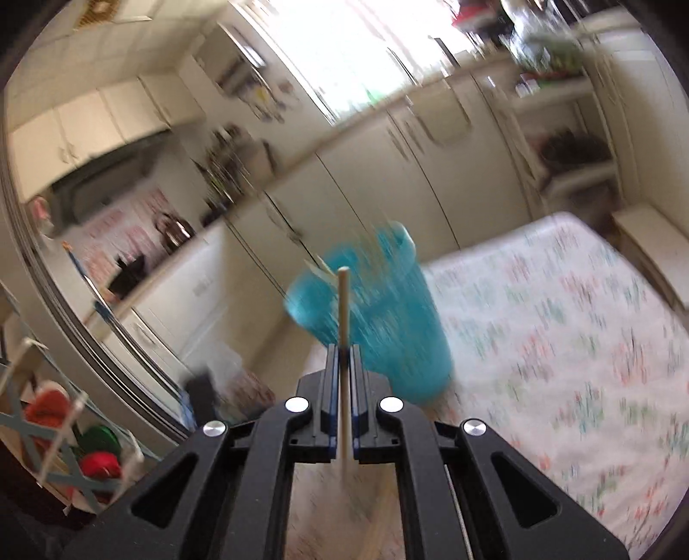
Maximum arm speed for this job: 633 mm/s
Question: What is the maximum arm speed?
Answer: 633 mm/s

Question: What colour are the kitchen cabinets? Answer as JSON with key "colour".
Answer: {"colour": "white"}

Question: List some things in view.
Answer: cabinets, window, container, stick, patterned cloth, gripper

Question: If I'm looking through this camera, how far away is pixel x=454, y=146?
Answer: 0.845 m

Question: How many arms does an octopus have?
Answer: eight arms

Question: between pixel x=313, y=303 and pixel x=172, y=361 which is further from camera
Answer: pixel x=172, y=361

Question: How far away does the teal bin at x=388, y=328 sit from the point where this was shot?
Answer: 0.209 m

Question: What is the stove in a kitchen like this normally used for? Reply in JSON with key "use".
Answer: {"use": "cooking food"}

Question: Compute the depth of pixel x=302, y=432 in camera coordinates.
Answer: 0.071 m

